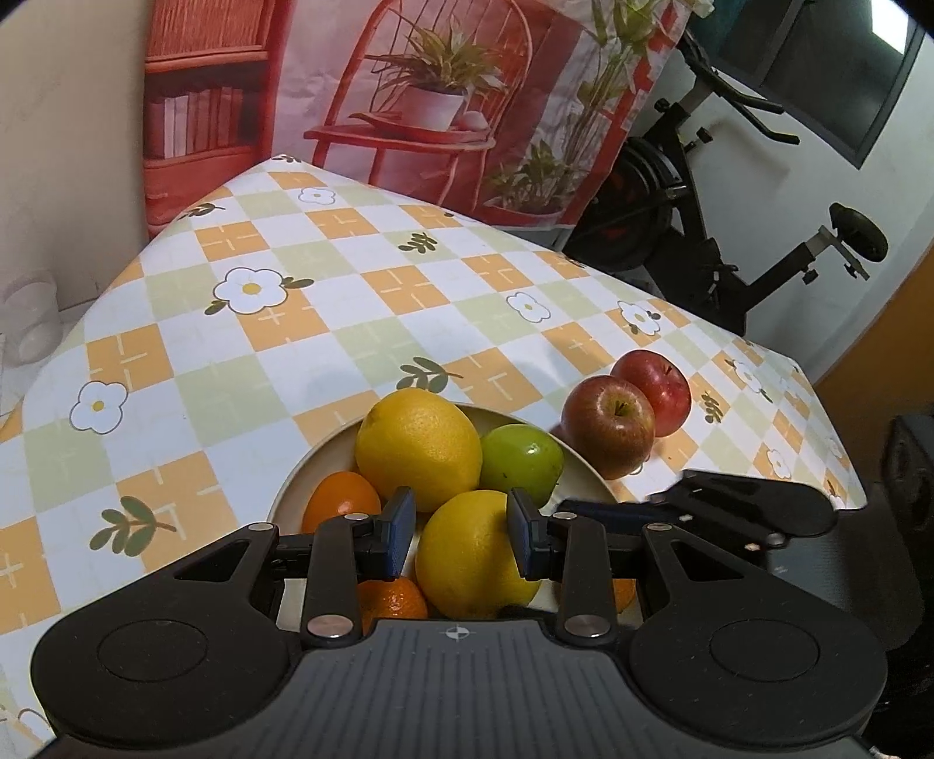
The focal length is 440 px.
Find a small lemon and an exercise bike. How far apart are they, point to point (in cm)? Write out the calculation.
Small lemon: pixel (416, 441), depth: about 18.8 cm
Exercise bike: pixel (624, 230), depth: about 131.4 cm
Gap in the image plane: about 81.0 cm
Depth gap = 131.4 - 18.8 = 112.6 cm
Straight-line distance = sqrt(gap in the image plane^2 + depth gap^2) = sqrt(81.0^2 + 112.6^2) = 138.7 cm
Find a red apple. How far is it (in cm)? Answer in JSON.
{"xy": [663, 383], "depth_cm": 28.4}
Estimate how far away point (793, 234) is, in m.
1.071
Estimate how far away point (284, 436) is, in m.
0.227
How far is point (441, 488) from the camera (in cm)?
19.2
